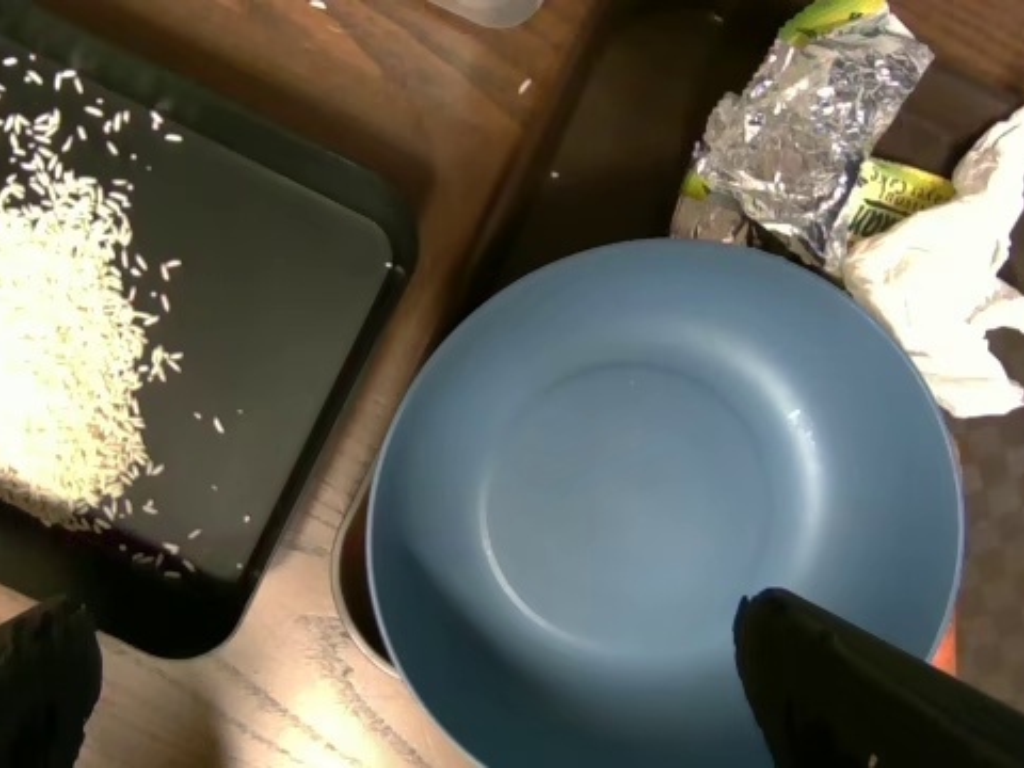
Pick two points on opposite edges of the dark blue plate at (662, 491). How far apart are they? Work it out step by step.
Actual size: about 19.8 cm
Opposite edges: (370, 503), (963, 503)
Size in the image = 963 - 370 = 593 px
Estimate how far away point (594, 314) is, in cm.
25.4
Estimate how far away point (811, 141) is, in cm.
23.4
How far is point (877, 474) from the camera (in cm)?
25.0
